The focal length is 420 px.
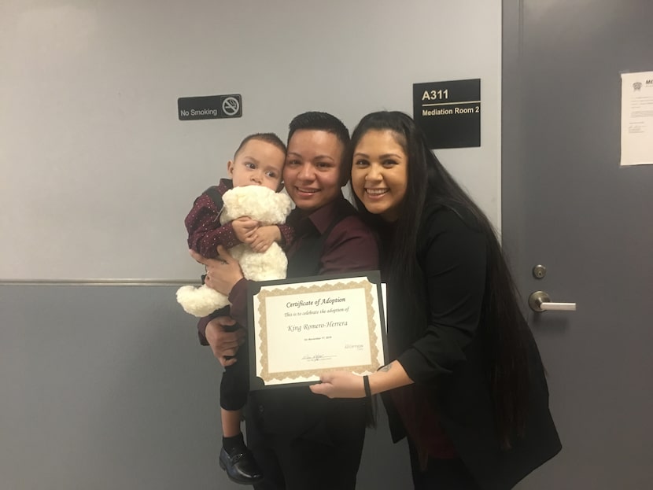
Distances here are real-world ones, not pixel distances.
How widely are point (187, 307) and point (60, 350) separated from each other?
0.90 m

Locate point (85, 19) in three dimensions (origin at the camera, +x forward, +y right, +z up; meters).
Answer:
(1.50, -0.87, 0.81)

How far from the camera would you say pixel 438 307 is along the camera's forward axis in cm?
91

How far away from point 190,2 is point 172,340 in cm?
120

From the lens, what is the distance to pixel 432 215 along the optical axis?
0.93 m

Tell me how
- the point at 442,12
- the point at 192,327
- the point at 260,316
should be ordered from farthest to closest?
the point at 192,327
the point at 442,12
the point at 260,316

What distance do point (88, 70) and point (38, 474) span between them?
5.27 feet

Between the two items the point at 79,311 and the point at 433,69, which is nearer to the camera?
the point at 433,69

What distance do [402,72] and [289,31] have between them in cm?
40

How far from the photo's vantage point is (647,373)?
1377 millimetres

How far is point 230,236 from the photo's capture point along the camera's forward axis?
3.32 ft

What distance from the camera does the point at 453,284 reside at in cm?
90

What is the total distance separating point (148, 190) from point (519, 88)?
1.31 m

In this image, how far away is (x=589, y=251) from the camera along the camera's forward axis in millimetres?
1358

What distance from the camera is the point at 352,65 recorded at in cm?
136

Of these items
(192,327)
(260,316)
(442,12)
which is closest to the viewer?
(260,316)

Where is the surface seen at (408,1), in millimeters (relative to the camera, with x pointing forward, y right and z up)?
(1312, 258, 767)

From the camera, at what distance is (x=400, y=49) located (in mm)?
1328

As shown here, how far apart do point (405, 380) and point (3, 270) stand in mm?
1622

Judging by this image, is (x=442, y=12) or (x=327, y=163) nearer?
(x=327, y=163)

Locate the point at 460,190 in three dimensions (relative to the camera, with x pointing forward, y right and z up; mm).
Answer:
(1001, 322, 130)

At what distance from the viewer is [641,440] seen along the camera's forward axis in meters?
1.40

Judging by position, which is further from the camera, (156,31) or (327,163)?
(156,31)
